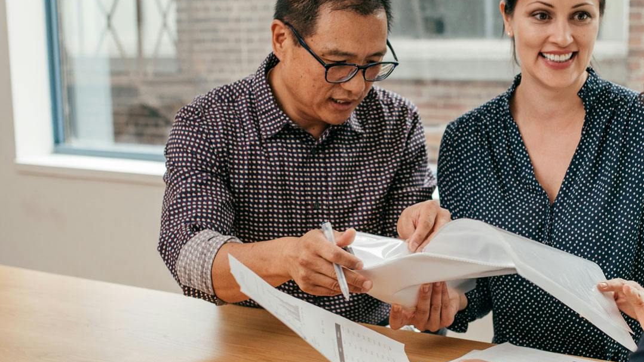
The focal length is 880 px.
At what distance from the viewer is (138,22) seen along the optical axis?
412 centimetres

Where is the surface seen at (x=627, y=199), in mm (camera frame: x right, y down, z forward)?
(636, 39, 1786)

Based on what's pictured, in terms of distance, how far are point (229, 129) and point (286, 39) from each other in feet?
0.78

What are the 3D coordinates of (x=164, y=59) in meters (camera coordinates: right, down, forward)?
(-0.71, -0.55, 4.08)

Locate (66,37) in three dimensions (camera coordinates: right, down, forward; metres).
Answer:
(-1.19, -0.67, 4.24)

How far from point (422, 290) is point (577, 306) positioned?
420 mm

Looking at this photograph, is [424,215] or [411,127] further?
[411,127]

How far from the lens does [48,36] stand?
4155 mm

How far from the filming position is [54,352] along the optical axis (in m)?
1.71

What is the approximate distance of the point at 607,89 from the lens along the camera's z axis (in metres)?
1.89

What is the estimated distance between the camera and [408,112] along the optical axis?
207 centimetres

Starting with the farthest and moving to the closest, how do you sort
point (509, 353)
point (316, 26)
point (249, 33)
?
point (249, 33)
point (316, 26)
point (509, 353)

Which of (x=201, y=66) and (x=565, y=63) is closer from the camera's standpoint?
(x=565, y=63)

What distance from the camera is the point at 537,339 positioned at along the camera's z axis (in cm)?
185

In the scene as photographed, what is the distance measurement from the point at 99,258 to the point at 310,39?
96.8 inches

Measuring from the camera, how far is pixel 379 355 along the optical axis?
1.38m

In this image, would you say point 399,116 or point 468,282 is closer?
point 468,282

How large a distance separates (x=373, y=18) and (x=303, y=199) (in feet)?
1.43

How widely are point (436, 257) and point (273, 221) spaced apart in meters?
0.72

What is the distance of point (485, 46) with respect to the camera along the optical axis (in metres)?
3.31

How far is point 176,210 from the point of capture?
182 centimetres

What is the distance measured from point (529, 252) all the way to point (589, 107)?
25.0 inches

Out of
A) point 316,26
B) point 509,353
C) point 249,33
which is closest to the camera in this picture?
point 509,353
